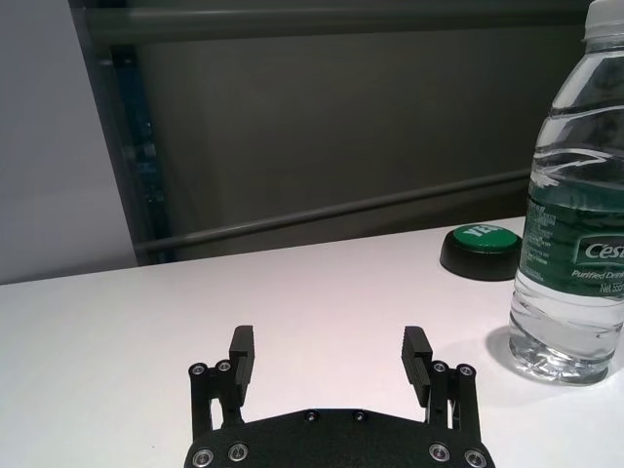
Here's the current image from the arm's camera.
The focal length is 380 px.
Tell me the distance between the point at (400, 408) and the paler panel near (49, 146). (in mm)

497

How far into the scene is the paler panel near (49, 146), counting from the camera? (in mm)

472

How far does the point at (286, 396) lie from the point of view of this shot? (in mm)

270

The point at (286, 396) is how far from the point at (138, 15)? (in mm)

723

